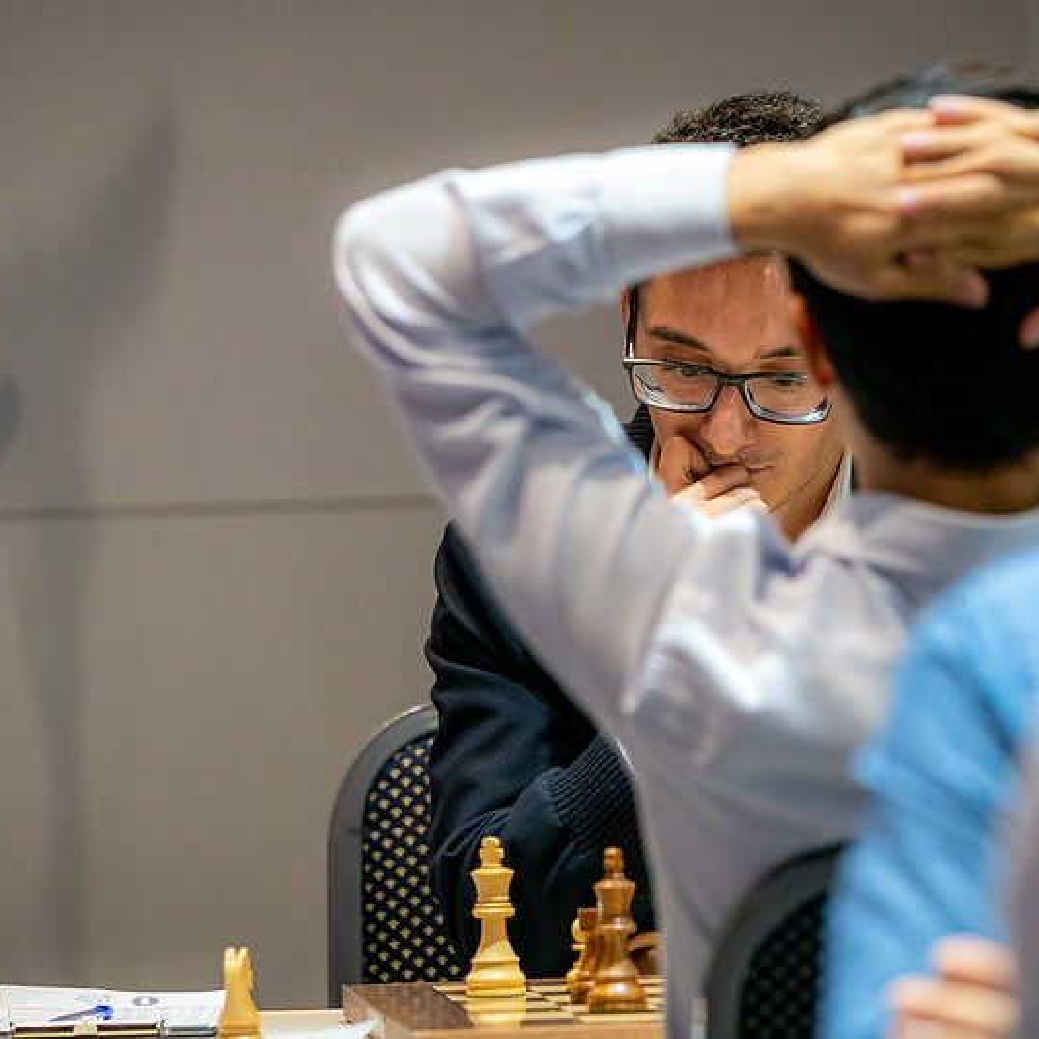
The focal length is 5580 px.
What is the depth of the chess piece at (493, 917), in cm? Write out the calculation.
Edge pixels: (487, 837), (496, 997)
True span ≈ 10.1 cm
Span in the image = √((496 - 487)² + (997 - 837)²) = 160 px
Distance = focal length · true span / span in the image = 5580 · 10.1 / 160 = 352.2 cm
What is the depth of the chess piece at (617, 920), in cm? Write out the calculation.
Edge pixels: (615, 847), (615, 1013)
True span ≈ 10.2 cm
Span in the image = 1013 - 847 = 166 px
Distance = focal length · true span / span in the image = 5580 · 10.2 / 166 = 342.9 cm
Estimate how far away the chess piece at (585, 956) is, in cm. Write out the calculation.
Edge pixels: (588, 907), (579, 1003)
True span ≈ 6.0 cm
Span in the image = √((588 - 579)² + (1003 - 907)²) = 96 px
Distance = focal length · true span / span in the image = 5580 · 6.0 / 96 = 348.8 cm
